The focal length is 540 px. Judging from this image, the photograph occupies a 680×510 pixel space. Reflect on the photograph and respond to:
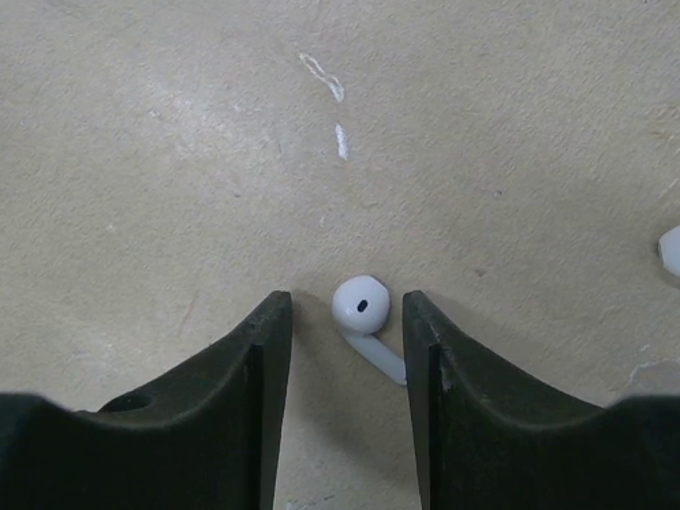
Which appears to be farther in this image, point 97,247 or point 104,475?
point 97,247

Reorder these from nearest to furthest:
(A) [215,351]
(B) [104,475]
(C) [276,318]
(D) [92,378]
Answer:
(B) [104,475] < (A) [215,351] < (C) [276,318] < (D) [92,378]

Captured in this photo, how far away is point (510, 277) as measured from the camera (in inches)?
5.92

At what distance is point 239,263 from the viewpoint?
0.157 m

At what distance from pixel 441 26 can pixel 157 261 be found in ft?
0.345

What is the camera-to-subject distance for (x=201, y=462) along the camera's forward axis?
61 mm

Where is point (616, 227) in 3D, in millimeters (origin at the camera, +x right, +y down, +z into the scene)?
(77, -8, 147)

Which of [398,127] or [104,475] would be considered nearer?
[104,475]

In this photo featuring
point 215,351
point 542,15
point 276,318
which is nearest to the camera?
point 215,351

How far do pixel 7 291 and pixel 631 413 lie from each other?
0.579 ft

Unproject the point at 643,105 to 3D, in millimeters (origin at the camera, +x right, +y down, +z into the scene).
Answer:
(83, -41, 143)

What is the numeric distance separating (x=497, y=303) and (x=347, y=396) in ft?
0.167

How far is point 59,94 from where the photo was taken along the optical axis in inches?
6.17

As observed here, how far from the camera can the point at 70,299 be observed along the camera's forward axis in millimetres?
162

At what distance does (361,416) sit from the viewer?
0.158 m

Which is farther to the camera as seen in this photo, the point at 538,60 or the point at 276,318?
the point at 538,60

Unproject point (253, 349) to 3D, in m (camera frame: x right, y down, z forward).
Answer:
(-0.016, 0.018, 0.100)

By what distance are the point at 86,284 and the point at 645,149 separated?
16.5cm

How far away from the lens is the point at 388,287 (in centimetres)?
15.3

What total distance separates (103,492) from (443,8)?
0.465ft

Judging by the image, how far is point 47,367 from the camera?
0.540 feet

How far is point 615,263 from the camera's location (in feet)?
0.484

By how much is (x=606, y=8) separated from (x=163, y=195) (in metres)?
0.134
